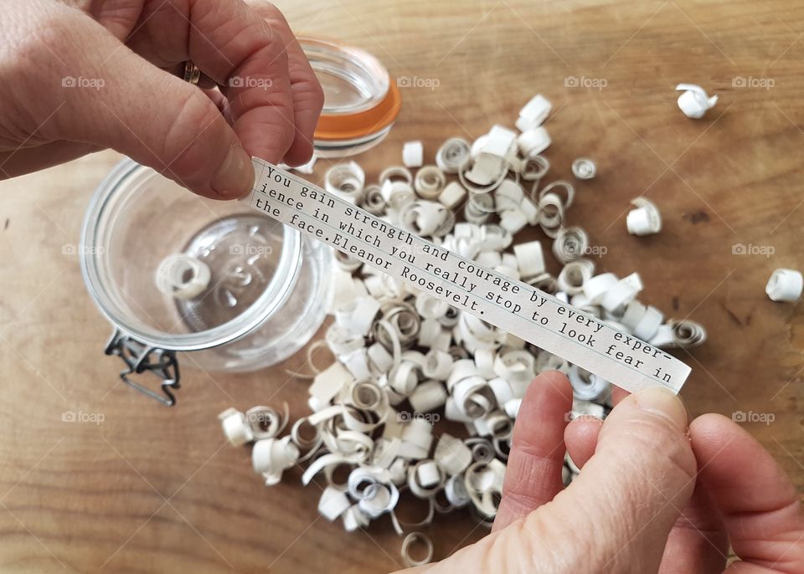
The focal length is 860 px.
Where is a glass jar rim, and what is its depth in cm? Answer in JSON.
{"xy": [152, 335], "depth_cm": 32.3}
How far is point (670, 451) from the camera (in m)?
0.257
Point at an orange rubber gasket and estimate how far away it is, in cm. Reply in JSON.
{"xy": [361, 119], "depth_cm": 36.8}
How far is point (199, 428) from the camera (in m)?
0.359
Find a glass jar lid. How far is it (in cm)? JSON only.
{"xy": [351, 98], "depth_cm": 39.7}
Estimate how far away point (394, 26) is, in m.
0.399
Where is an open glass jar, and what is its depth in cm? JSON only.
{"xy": [223, 298], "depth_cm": 36.7}
